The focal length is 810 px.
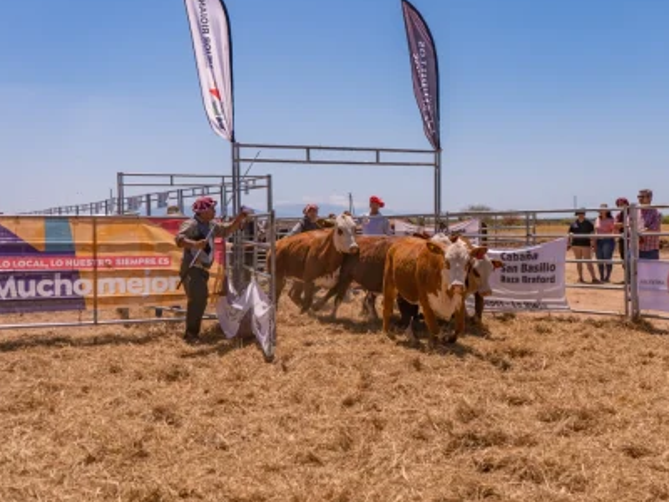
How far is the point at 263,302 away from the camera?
314 inches

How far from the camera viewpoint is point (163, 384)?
268 inches

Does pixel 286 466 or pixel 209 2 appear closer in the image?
pixel 286 466

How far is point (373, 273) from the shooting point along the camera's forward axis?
10.1 m

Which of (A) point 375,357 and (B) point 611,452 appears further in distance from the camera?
(A) point 375,357

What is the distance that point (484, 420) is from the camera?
17.3 feet

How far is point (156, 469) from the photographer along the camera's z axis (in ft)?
15.4

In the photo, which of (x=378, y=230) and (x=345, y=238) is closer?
(x=345, y=238)

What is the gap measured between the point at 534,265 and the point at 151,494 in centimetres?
702

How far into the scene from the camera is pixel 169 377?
23.1 feet

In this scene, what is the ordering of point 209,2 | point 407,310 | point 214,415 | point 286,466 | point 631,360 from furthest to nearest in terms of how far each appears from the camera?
point 209,2, point 407,310, point 631,360, point 214,415, point 286,466

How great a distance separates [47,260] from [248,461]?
16.9ft

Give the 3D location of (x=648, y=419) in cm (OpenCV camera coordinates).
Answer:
(208, 112, 531)

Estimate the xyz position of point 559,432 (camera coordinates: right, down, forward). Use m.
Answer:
(1.43, 1.15, 5.11)

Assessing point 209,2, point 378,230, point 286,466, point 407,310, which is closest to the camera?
point 286,466

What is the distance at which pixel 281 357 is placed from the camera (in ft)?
24.9

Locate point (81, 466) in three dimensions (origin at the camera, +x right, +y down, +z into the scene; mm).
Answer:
(-1433, 1219, 4764)

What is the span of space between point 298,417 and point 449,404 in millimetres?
1060

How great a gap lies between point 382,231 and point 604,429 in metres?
8.53

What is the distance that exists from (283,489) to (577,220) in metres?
13.4

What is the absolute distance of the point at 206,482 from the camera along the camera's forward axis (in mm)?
4399

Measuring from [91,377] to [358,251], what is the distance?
411cm

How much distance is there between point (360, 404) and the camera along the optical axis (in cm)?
592
